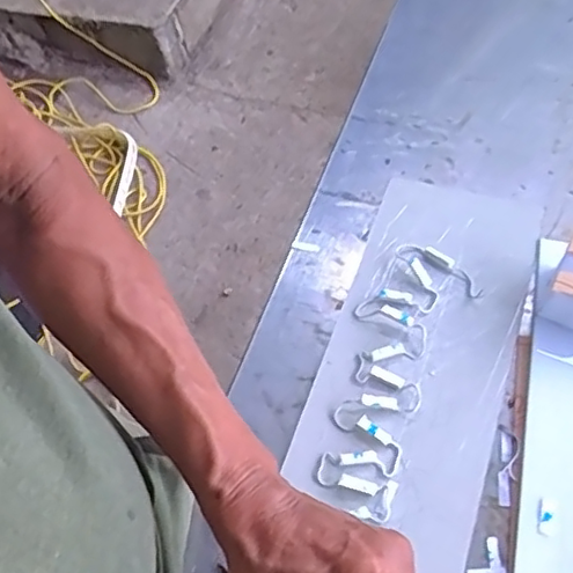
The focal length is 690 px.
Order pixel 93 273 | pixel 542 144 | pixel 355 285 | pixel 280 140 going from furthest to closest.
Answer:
pixel 280 140
pixel 542 144
pixel 355 285
pixel 93 273

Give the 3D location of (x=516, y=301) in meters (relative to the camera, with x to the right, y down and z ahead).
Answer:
(0.185, 0.013, 0.558)

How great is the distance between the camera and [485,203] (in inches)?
24.32

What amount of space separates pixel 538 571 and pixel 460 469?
82 millimetres

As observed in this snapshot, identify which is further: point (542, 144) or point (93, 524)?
point (542, 144)

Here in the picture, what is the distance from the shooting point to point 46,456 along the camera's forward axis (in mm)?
283

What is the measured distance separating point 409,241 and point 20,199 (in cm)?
32.8

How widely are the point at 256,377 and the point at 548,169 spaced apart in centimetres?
33.5

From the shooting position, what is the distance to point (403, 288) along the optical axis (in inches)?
22.55

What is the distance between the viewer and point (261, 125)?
1.84 meters

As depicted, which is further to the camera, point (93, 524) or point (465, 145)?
point (465, 145)

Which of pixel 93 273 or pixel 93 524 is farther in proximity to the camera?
pixel 93 273

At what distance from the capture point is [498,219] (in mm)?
609

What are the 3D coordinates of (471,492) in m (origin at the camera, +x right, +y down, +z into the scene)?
(0.129, 0.144, 0.474)

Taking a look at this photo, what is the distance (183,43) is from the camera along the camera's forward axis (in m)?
1.90

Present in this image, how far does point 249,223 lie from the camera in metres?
1.59

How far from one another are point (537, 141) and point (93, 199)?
0.45 metres

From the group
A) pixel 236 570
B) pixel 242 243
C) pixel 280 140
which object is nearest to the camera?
pixel 236 570

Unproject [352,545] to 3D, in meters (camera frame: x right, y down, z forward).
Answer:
(0.031, 0.120, 0.313)

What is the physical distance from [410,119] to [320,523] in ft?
1.52

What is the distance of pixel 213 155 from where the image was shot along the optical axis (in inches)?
68.56

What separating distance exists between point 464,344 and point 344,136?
0.26 m

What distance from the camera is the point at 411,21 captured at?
29.86 inches
